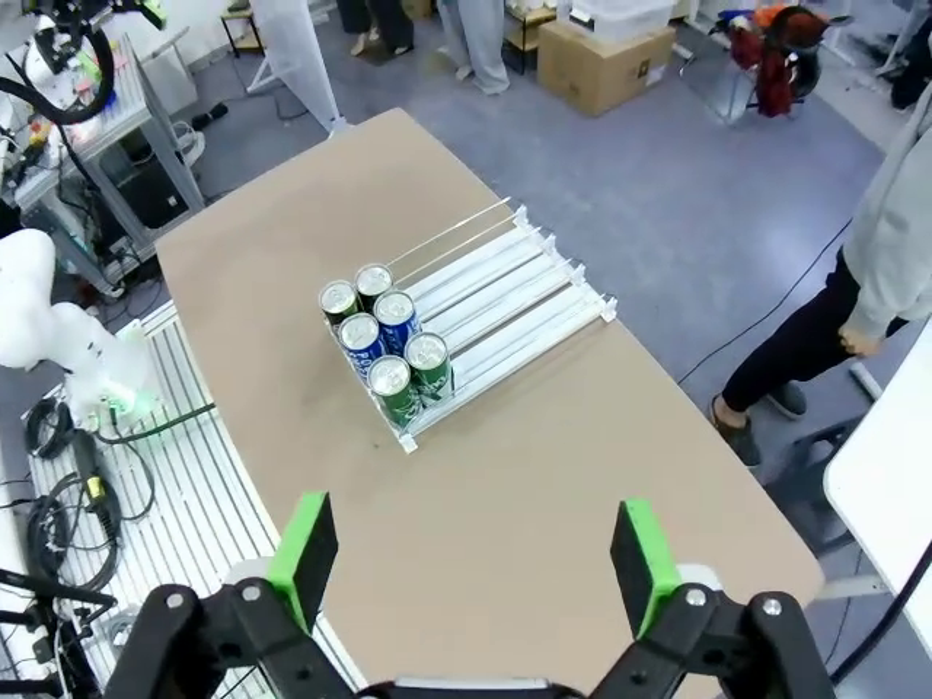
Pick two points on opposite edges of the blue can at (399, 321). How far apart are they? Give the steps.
Actual span ≈ 4.3 cm
Edge pixels: (382, 328), (415, 316)
Span in the image = √((415 − 382)² + (328 − 316)²) = 35 px
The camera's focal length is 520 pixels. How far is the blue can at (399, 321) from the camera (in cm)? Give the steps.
Distance = focal length × actual span / span in the image = 520 × 4.3 / 35 = 63.9 cm
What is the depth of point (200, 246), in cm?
90.6
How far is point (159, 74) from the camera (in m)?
2.23
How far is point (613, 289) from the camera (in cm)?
185.8
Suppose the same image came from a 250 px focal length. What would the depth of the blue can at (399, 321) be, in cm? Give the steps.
Distance = focal length × actual span / span in the image = 250 × 4.3 / 35 = 30.7 cm
